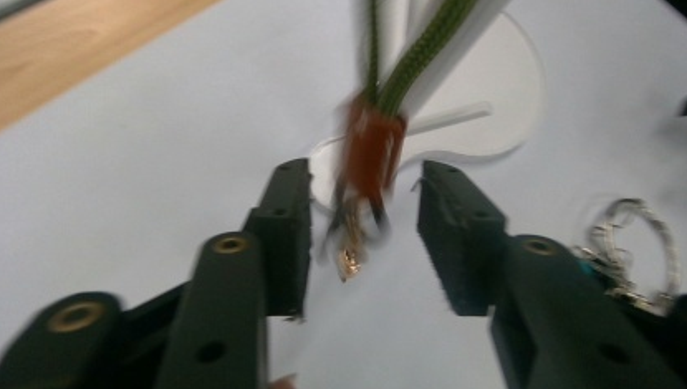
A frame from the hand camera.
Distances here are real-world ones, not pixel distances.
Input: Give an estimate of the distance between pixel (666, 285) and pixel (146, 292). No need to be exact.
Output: 0.40 metres
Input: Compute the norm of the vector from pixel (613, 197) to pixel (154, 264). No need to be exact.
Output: 0.37 metres
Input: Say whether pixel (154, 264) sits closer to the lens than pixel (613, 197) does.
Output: yes
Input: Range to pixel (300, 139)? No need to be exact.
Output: 0.27 metres
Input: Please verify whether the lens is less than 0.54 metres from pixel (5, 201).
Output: yes
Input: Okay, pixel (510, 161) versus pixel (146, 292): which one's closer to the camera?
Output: pixel (146, 292)
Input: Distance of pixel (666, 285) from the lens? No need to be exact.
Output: 0.30 metres
